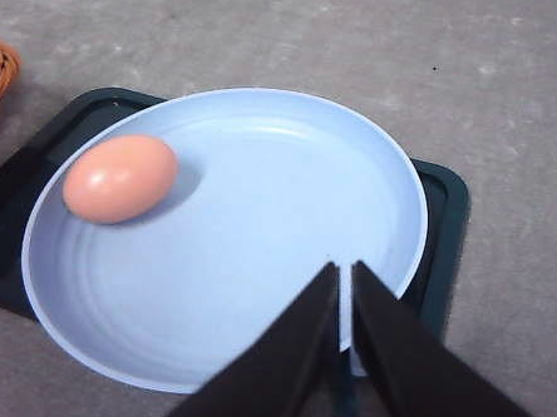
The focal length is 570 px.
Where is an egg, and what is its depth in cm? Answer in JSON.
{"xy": [124, 174], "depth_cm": 28.8}
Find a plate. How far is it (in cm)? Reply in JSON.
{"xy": [291, 184], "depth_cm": 33.3}
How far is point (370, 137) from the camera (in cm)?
33.7
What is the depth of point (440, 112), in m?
0.404
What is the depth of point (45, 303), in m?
0.249
